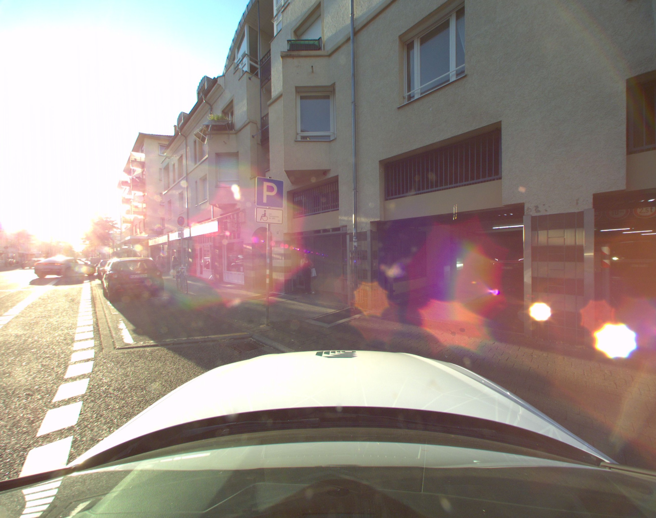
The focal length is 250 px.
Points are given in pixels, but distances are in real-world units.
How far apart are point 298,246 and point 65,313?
8759mm

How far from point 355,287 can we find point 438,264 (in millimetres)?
5033

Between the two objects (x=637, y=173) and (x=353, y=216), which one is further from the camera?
(x=353, y=216)

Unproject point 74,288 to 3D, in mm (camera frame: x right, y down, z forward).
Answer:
(-13541, 1600, 12888)

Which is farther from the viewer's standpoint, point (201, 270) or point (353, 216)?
point (201, 270)

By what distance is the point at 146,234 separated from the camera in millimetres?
30316

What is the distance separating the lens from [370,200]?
643cm

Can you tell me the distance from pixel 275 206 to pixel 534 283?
5.01 meters

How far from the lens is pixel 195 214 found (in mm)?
16430

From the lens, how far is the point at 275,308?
274 inches

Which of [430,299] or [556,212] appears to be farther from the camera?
[430,299]

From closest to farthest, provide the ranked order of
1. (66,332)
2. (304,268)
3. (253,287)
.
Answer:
(66,332) < (304,268) < (253,287)

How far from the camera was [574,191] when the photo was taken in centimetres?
378

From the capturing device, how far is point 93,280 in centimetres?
1785

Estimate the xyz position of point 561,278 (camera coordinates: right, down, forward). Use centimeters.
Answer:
(361, 33, 388)

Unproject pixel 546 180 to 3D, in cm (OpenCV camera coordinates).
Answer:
(349, -124, 400)

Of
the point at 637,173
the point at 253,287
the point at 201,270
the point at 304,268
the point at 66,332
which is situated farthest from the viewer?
the point at 201,270

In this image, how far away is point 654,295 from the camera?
6.91 meters

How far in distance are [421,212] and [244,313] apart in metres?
5.16

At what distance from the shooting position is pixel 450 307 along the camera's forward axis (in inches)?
252

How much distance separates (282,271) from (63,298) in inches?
341

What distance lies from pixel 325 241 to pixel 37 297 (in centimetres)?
1198

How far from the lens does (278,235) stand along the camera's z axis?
958 cm
